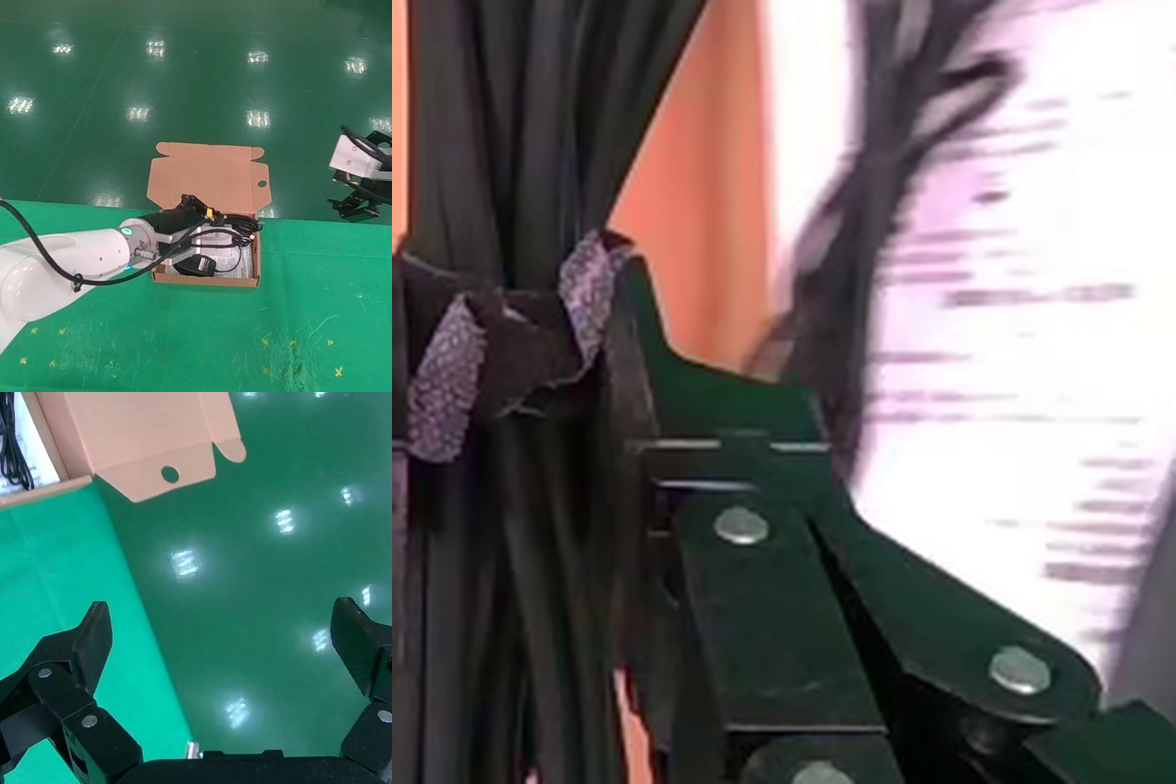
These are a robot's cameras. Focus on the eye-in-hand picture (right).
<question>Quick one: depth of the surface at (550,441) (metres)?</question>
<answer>0.151</answer>
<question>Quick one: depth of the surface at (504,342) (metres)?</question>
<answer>0.145</answer>
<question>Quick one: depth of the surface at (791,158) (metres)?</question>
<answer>0.358</answer>
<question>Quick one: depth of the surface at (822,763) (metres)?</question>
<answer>0.102</answer>
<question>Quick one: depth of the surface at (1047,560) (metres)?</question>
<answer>0.332</answer>
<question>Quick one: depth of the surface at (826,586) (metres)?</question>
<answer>0.121</answer>
